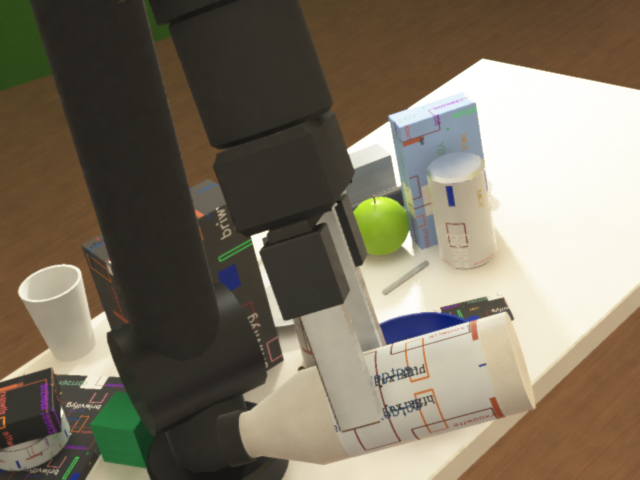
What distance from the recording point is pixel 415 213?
142.6cm

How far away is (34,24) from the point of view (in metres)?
4.640

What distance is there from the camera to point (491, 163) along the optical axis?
5.234 ft

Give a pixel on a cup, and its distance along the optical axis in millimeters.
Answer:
(61, 311), 1356 millimeters

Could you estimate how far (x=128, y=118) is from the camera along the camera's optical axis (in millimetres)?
913

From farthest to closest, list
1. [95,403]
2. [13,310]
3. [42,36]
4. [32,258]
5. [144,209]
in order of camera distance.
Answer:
1. [32,258]
2. [13,310]
3. [95,403]
4. [144,209]
5. [42,36]

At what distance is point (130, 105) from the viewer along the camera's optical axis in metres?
0.907

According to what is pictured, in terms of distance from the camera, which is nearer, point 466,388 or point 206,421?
point 466,388

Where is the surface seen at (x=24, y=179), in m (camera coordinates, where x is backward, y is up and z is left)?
(-4.008, 0.199, 0.972)

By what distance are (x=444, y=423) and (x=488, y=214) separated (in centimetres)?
75.1

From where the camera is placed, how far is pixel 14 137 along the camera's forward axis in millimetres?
4311

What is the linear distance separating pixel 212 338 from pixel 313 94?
490 millimetres

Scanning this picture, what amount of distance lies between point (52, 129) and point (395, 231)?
3.084 metres

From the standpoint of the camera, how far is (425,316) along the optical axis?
127.8 cm

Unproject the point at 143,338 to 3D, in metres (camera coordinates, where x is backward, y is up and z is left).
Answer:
(-1.061, -0.086, 0.154)

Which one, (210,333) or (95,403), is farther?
(95,403)

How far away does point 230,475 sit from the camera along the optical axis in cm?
113.1

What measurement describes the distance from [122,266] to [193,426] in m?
0.187

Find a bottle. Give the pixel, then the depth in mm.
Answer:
[407,393], 640 mm
